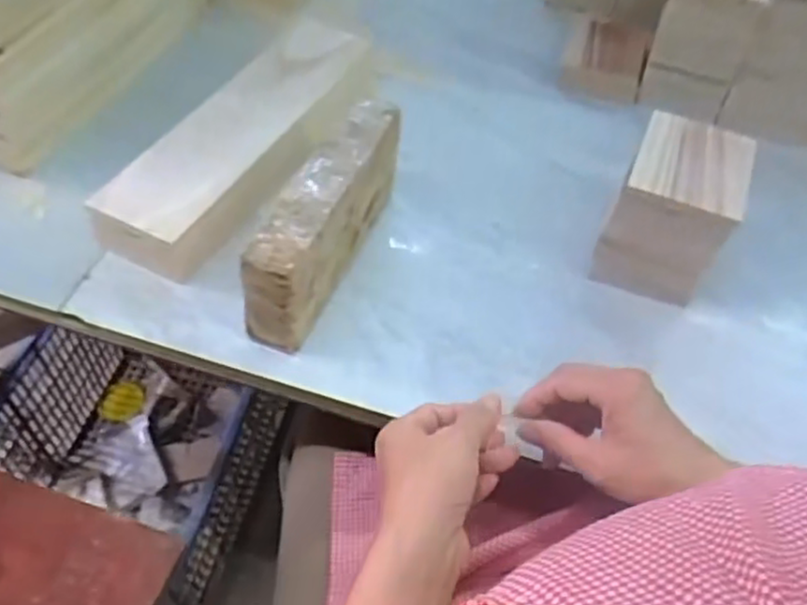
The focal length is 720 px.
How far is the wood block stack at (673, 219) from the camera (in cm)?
61.0
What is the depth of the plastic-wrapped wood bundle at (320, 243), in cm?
57.9
